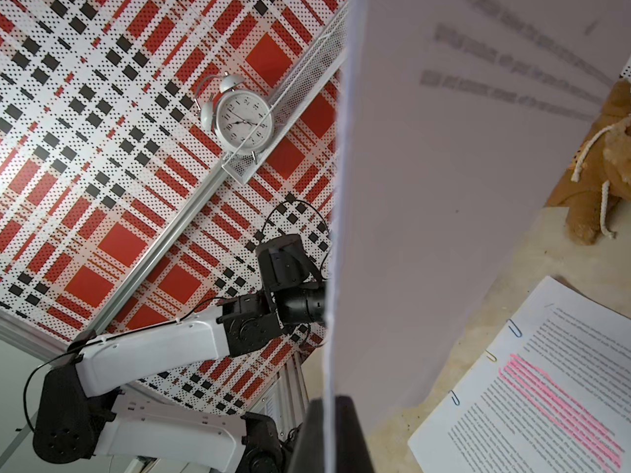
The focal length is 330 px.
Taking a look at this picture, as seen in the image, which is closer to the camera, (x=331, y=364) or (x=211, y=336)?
(x=331, y=364)

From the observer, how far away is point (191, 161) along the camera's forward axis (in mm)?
707

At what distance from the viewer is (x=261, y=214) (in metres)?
0.77

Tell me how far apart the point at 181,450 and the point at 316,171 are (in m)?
0.55

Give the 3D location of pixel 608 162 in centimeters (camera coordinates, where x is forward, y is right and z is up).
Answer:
(41.0, 37.6, 8.8)

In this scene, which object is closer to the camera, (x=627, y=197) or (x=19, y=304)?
(x=627, y=197)

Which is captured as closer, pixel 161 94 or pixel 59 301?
pixel 161 94

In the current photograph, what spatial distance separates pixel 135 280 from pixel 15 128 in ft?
1.09

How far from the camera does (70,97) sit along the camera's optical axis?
2.079ft

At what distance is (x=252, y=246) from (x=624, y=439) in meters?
0.68

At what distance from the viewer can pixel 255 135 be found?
635 millimetres

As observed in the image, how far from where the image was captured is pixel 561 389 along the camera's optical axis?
37.1cm

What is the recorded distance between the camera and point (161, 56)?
0.65 m

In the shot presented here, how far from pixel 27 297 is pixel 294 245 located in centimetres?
62.9

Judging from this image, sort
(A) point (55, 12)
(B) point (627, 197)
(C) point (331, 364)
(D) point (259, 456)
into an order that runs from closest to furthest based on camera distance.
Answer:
(C) point (331, 364), (B) point (627, 197), (D) point (259, 456), (A) point (55, 12)

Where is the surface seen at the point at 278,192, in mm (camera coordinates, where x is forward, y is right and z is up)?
(766, -84, 94)

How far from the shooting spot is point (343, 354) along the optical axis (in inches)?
3.51

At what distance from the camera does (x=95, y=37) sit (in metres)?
0.62

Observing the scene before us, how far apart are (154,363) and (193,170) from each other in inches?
15.63

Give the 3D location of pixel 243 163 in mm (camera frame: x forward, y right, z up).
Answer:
(675, -144, 137)

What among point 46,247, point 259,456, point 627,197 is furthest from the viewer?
point 46,247

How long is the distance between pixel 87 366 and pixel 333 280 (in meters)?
0.47

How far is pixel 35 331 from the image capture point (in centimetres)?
73.4
